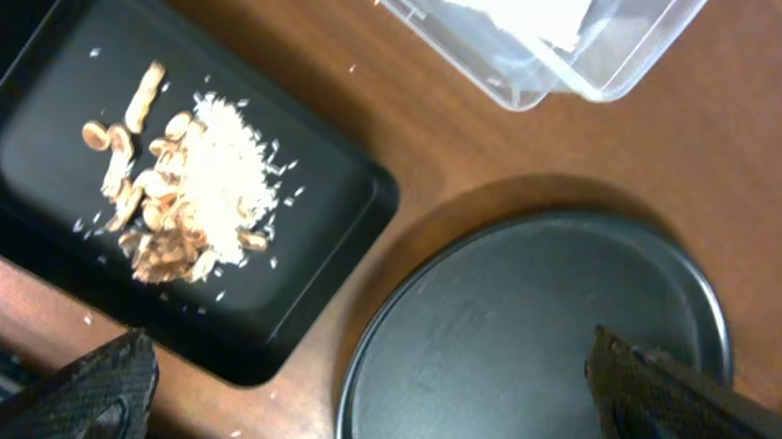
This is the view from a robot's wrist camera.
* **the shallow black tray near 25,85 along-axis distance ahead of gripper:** 0.223 m
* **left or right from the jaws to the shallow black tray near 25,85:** Left
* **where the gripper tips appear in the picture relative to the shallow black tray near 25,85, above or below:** Below
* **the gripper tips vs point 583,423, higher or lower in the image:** Higher
